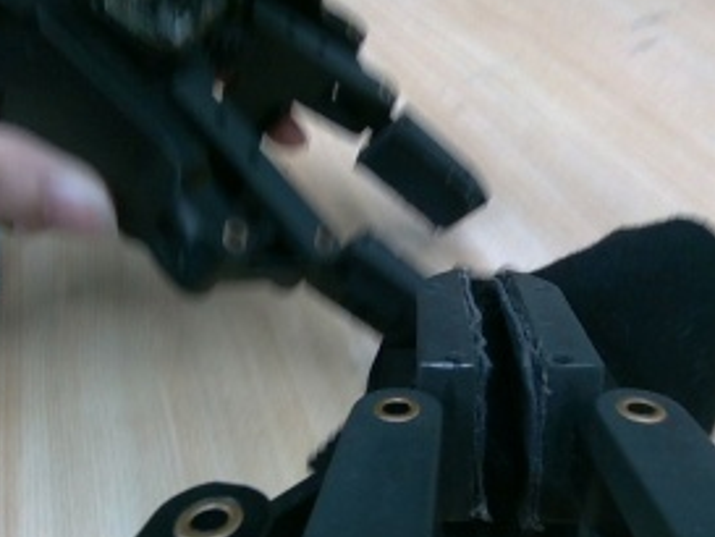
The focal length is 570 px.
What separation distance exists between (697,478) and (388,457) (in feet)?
0.106

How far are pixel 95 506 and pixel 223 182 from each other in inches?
3.85

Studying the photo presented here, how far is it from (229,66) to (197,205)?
0.059 meters

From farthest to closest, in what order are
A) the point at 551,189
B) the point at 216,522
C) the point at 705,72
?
the point at 705,72 > the point at 551,189 > the point at 216,522

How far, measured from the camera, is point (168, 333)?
0.197 m

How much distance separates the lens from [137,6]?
0.125 m

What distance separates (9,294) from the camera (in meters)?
0.225

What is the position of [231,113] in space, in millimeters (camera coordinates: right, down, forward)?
(-27, -34, 130)

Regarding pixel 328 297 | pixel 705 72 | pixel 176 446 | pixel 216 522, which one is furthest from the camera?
pixel 705 72

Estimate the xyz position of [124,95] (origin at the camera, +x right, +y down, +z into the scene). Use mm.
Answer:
(-44, -33, 117)

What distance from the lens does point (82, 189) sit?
13.0cm

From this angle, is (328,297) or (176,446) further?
(176,446)

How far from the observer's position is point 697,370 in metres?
0.114

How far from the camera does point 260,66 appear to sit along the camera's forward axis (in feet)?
0.537

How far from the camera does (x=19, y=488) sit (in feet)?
0.556

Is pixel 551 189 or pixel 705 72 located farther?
pixel 705 72

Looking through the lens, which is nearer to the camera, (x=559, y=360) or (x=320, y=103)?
(x=559, y=360)

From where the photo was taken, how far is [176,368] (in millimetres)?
187

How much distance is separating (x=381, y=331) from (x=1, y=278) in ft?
0.533

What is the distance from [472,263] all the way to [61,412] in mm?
137

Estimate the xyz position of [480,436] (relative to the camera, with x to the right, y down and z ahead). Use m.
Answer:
(0.018, 0.024, 0.080)

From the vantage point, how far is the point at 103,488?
0.538ft
